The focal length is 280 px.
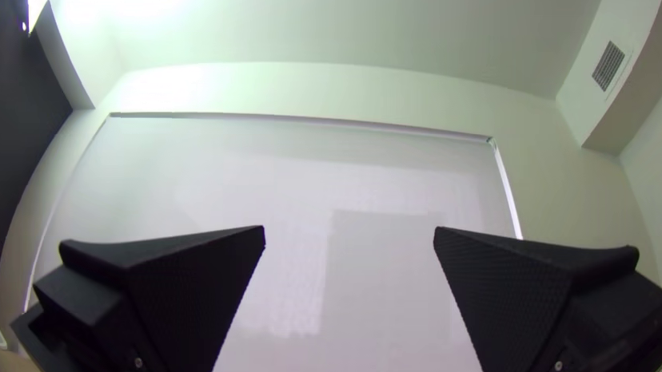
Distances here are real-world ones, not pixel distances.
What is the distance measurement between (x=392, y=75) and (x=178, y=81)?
3.555ft

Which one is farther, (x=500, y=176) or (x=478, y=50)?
(x=478, y=50)

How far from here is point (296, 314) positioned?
2.115ft

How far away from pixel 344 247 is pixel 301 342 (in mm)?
288

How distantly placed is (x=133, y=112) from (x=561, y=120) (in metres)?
2.21

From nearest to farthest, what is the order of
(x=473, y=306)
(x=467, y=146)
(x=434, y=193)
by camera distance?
1. (x=473, y=306)
2. (x=434, y=193)
3. (x=467, y=146)

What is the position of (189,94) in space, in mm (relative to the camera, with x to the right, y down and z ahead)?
(-677, -416, 1127)

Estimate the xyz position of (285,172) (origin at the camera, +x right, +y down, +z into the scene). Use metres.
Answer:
(-0.150, -0.042, 0.888)

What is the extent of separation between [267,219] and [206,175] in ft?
0.96

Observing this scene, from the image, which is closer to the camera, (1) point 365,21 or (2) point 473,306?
(2) point 473,306

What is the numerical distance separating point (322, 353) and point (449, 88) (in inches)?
45.88

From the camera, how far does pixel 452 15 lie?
90.5 cm

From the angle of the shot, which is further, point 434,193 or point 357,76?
point 357,76

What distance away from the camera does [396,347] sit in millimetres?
590

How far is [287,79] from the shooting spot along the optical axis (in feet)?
3.78

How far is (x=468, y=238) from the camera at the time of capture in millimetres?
75

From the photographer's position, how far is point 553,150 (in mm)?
927

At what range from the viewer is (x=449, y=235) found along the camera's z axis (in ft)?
0.29

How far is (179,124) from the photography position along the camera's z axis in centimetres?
103.3

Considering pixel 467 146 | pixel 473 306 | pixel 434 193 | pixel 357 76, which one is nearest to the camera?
pixel 473 306

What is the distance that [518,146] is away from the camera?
94.0 centimetres

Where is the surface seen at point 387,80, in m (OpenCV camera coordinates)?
(0.249, -0.472, 1.145)

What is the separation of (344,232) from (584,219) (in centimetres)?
97.1
